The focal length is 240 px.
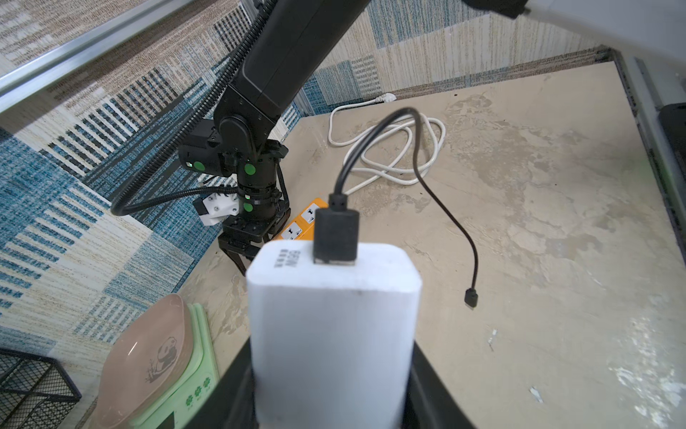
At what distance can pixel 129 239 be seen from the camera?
0.48m

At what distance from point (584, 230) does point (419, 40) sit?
19.19 inches

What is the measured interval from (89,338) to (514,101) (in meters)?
0.87

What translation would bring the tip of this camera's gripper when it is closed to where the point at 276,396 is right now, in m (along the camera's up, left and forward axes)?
(0.003, 0.015, -0.030)

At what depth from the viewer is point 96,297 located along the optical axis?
17.38 inches

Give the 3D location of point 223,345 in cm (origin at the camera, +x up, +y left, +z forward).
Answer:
(-20.3, 17.1, 38.0)

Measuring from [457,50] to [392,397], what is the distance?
666 mm

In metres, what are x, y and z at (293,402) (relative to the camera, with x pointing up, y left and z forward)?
(-0.050, 0.010, 0.065)

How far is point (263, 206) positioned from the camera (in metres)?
0.35

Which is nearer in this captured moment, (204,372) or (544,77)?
(204,372)

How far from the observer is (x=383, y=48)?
1.990ft

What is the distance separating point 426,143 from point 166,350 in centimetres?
55.8

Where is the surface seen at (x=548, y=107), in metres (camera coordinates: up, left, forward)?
(0.156, -0.362, 0.400)

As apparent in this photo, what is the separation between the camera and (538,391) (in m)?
0.21

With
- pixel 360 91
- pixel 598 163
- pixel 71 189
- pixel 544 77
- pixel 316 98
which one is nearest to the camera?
pixel 598 163

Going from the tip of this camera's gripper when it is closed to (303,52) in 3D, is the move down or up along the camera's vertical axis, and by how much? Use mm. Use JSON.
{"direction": "up", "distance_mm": 184}

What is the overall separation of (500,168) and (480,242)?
0.426 ft

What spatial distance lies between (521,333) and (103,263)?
25.64 inches

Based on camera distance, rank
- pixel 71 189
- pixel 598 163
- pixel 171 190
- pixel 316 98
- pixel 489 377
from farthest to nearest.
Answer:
pixel 316 98
pixel 171 190
pixel 71 189
pixel 598 163
pixel 489 377

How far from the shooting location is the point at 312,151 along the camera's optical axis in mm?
635

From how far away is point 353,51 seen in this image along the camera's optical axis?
64.5cm

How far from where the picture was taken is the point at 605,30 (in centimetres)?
17.5

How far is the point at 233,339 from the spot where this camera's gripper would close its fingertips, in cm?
35.2

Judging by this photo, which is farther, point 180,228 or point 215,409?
point 180,228

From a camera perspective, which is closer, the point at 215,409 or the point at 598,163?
the point at 215,409

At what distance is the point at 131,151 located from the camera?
18.64 inches

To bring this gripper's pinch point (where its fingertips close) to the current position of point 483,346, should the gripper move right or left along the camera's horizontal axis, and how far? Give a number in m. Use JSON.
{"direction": "right", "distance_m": 0.158}
